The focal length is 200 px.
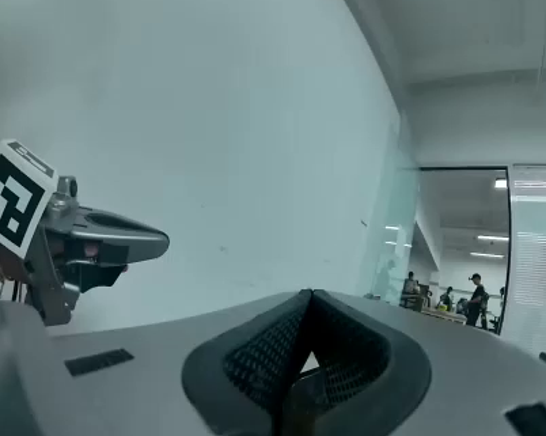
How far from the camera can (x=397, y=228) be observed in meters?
1.24

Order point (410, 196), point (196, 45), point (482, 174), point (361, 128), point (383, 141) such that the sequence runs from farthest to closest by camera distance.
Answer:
1. point (482, 174)
2. point (410, 196)
3. point (383, 141)
4. point (361, 128)
5. point (196, 45)

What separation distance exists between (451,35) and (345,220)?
2187mm

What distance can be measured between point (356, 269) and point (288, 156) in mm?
788

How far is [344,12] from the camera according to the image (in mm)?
802

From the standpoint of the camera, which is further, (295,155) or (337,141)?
(337,141)

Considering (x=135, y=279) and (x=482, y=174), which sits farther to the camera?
(x=482, y=174)

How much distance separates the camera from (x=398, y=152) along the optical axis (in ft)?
3.87

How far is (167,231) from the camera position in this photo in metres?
0.47

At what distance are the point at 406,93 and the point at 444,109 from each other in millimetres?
582

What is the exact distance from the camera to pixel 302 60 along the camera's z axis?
66.3cm

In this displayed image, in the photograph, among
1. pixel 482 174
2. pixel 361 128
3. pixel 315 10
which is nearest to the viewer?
pixel 315 10

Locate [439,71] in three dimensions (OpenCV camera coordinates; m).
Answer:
(1.793, -1.626, 1.444)

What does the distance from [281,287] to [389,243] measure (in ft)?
2.60

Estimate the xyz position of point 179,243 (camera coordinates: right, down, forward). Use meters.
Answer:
(-0.226, 0.064, 0.497)

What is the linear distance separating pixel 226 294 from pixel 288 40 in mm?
897

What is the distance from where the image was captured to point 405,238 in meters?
1.45

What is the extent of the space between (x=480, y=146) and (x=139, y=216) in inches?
99.44

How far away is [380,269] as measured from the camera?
1078 mm

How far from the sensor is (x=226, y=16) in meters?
0.45

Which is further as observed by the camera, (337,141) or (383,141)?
(383,141)

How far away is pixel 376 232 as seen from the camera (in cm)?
125.2

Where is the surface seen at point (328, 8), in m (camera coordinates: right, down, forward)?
(0.228, -1.071, 0.711)
